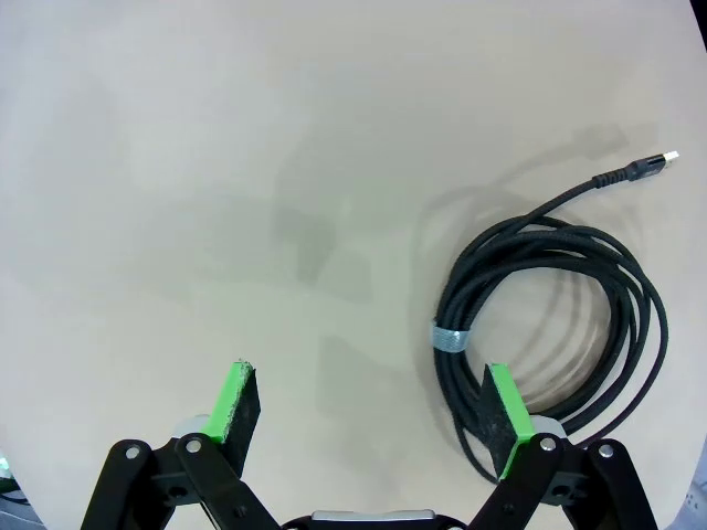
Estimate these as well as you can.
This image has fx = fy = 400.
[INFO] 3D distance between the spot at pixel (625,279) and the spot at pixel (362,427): 161 mm
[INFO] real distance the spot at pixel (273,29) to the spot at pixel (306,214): 94 mm
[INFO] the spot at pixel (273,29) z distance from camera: 166 mm
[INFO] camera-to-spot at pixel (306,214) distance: 184 mm
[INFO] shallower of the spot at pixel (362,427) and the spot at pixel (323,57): the spot at pixel (323,57)
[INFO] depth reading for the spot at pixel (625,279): 176 mm
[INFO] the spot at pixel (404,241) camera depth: 186 mm
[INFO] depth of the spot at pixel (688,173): 176 mm
